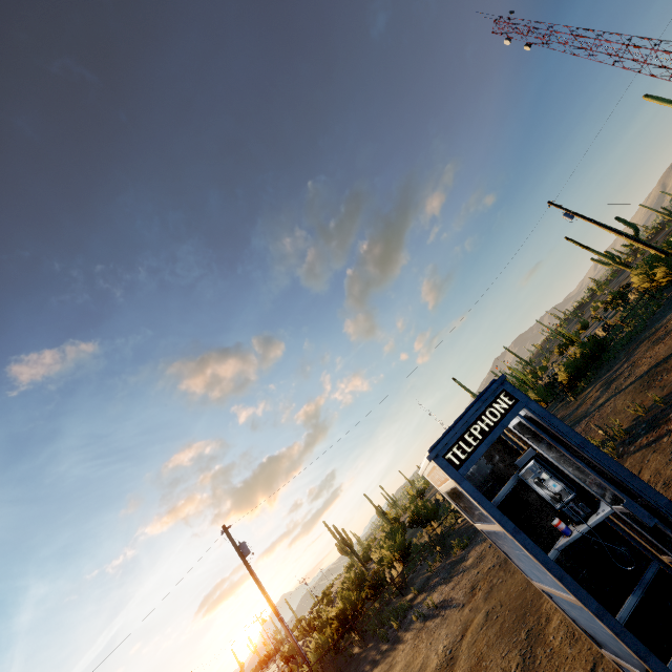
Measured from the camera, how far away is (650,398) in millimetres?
8773

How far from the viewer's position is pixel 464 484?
2.64 meters

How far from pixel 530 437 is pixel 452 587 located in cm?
1033

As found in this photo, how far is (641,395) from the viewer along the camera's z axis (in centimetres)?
957

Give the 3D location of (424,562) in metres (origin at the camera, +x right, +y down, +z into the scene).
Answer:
(4.30, 10.97, 16.30)

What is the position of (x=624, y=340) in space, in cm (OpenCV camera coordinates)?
(1484, 24, 1730)

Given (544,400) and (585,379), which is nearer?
(585,379)

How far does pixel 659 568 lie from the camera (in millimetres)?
2959

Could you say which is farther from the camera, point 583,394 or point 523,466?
point 583,394

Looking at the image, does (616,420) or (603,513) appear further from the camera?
(616,420)

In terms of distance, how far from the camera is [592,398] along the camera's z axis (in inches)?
559

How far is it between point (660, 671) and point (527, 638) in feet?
14.7

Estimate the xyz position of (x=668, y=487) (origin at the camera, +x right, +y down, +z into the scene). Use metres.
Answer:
(5.21, 2.38, 5.27)

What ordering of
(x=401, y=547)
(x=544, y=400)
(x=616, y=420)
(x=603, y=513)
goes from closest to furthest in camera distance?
(x=603, y=513)
(x=616, y=420)
(x=401, y=547)
(x=544, y=400)

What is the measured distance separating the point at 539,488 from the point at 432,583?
12.5 metres

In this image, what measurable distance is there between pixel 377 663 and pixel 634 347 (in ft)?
53.5

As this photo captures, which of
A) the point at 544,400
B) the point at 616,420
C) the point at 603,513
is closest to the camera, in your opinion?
the point at 603,513

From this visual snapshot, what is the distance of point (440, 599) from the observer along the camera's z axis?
34.4 feet

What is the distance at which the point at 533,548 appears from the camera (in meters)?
2.38

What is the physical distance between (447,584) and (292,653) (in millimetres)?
30067

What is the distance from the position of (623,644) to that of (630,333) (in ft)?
67.3

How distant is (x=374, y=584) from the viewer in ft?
64.2

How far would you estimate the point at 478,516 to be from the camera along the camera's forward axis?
2.92m
